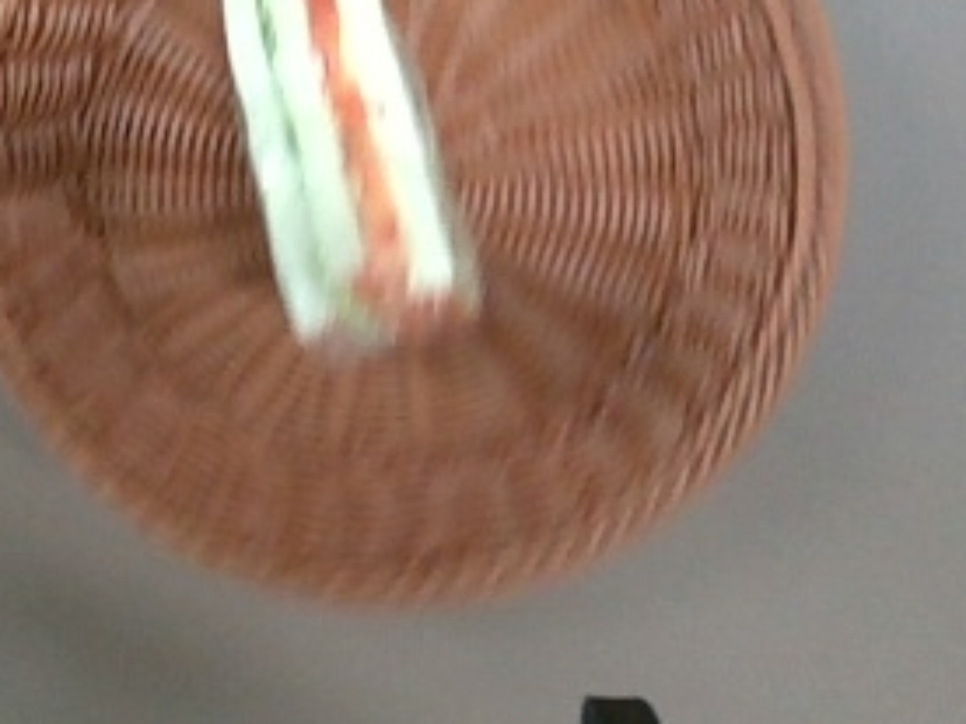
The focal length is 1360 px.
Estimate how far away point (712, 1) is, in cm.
44.0
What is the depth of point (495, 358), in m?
0.500
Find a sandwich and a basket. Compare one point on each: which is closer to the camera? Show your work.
Sandwich: at (344, 124), depth ≈ 39.8 cm
Basket: at (649, 334), depth ≈ 48.4 cm
Comparison: 39.8 < 48.4
Answer: sandwich
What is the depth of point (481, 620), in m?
0.539
